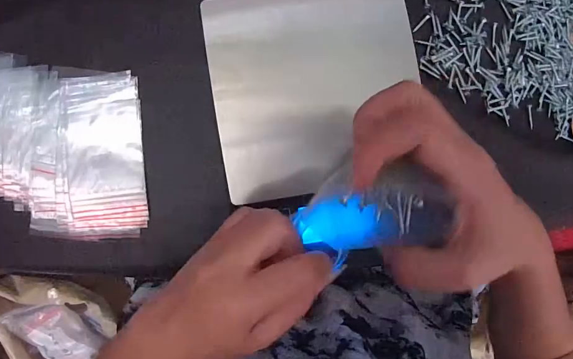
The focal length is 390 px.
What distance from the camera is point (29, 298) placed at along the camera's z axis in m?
0.410

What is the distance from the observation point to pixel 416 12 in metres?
0.304

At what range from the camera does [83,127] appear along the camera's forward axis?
0.302 meters

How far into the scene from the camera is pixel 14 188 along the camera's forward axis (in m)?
0.293

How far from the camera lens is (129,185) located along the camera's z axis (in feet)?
1.020

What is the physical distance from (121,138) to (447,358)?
1.074ft

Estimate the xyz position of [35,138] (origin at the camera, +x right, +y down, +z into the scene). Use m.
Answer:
(-0.231, -0.037, 0.297)

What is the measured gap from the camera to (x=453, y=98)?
314 millimetres

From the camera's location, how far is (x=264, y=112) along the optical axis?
0.505 meters

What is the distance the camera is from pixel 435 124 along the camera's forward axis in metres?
0.168

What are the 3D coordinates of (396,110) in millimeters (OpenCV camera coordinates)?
(52, -32, 174)

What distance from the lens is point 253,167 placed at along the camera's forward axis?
1.663 ft

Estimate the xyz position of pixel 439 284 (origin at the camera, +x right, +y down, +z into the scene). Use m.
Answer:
(0.075, 0.051, 0.173)
